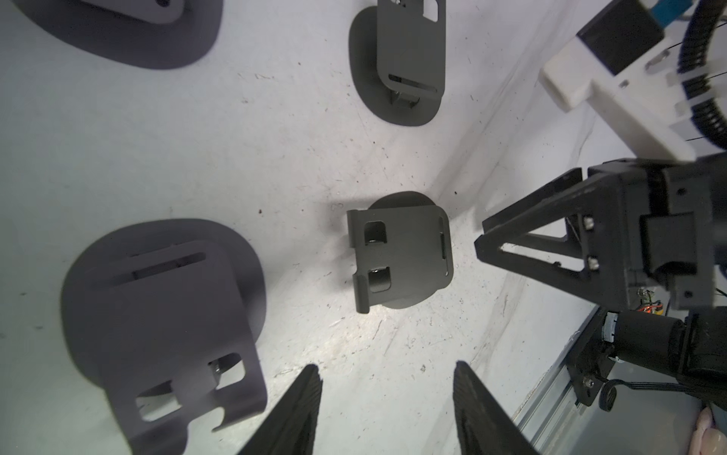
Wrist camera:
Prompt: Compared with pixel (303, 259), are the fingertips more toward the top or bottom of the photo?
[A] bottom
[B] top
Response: [A]

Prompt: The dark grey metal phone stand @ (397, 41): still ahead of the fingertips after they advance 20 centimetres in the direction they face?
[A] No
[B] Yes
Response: [A]

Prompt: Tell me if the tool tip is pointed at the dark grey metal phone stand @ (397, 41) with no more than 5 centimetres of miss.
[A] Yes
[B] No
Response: [B]

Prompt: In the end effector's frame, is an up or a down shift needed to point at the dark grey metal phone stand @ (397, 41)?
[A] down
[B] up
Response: [B]

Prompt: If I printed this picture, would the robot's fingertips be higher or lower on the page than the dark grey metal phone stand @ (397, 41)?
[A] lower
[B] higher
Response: [A]

